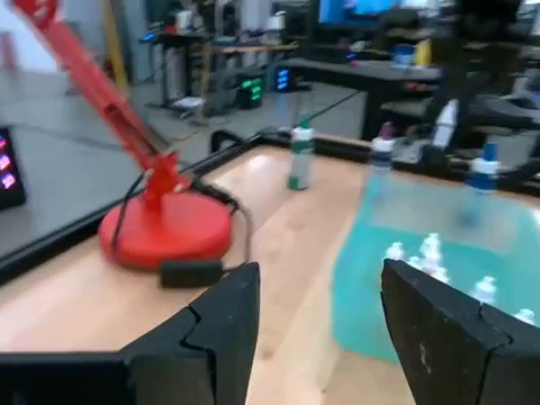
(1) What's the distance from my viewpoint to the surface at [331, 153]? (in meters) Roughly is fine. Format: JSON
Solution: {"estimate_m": 0.77}
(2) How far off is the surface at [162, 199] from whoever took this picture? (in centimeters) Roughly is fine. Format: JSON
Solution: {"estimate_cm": 43}
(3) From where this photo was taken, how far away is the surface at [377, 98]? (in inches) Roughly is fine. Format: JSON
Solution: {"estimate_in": 42}
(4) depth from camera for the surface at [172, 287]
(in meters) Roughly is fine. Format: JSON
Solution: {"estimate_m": 0.35}
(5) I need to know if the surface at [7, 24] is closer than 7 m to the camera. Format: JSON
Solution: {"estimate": true}
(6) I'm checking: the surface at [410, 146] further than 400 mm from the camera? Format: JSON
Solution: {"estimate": true}
